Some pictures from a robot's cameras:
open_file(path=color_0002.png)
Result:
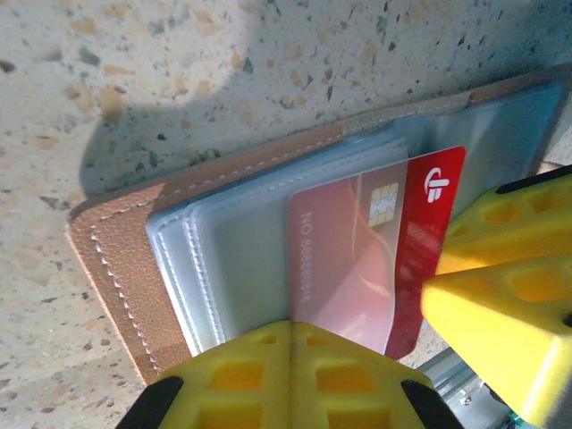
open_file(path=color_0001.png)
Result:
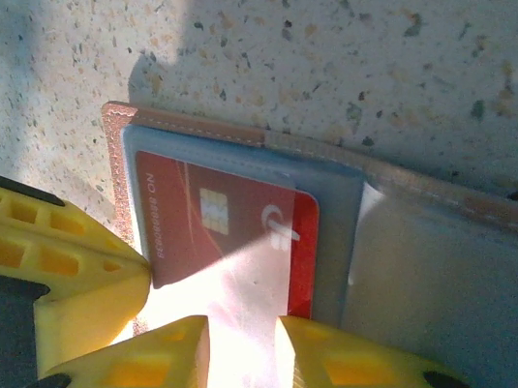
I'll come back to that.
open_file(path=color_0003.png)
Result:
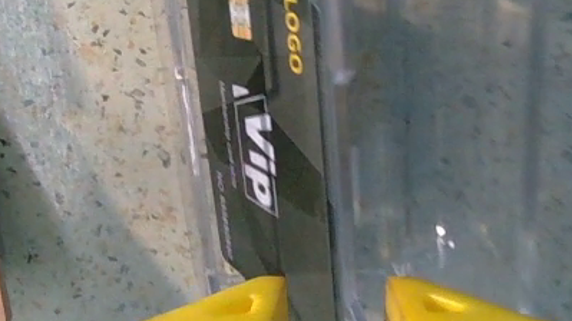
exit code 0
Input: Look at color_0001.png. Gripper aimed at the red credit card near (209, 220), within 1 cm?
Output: nope
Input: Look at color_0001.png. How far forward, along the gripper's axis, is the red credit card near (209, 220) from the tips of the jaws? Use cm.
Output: 1.3 cm
